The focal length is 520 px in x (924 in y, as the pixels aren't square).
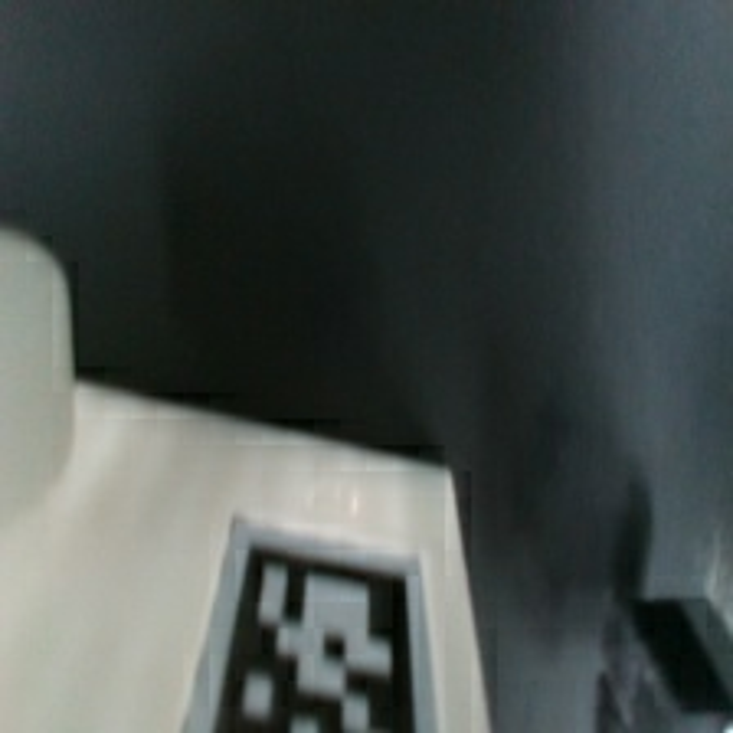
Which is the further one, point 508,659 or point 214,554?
point 508,659

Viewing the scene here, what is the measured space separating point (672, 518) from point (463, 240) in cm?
4.3

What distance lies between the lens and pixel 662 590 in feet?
0.278

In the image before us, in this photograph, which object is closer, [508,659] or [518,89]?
[518,89]

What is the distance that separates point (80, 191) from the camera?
7.1 centimetres

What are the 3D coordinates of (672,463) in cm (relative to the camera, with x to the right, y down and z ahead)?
(4.6, 0.9, 8.0)

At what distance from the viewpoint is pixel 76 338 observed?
0.075 metres

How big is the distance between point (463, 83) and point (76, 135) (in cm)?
5.1

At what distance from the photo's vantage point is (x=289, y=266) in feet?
0.240

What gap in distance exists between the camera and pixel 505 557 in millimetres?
83

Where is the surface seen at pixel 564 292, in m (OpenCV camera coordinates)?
(0.027, -0.005, 0.074)

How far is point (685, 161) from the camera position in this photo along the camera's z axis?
0.229ft

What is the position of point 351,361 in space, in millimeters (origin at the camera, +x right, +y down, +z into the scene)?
(-3, 0, 76)

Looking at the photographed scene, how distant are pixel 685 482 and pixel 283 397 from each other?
62mm

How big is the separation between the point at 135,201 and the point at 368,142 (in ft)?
0.106

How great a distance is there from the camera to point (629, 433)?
7.9 cm

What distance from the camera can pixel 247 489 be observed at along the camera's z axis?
69mm

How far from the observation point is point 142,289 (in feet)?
0.242

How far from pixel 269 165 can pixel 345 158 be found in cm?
1.0

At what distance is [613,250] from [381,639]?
0.045 metres
